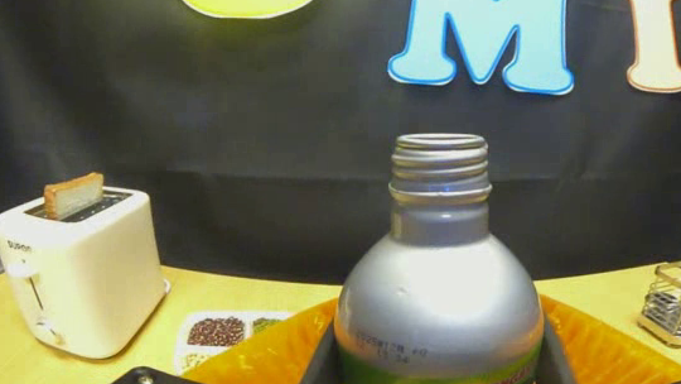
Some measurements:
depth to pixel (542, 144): 23.4 in
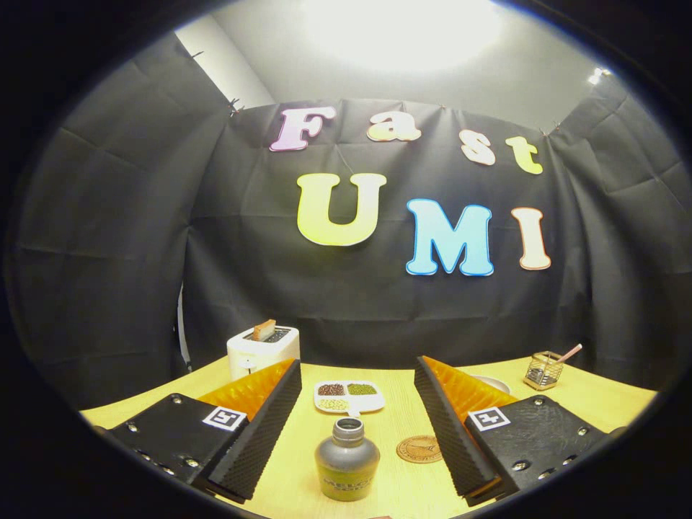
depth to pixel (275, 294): 28.5 in
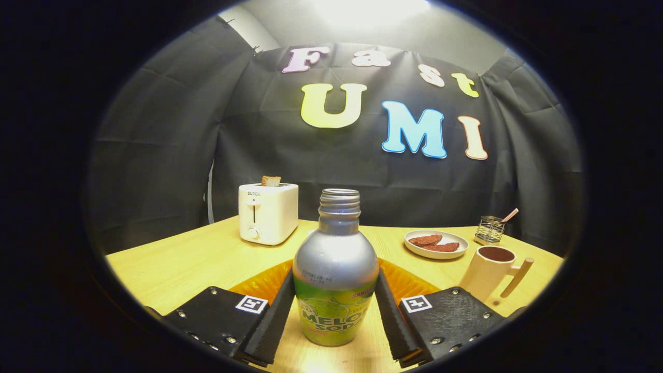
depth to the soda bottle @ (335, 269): 3.7 in
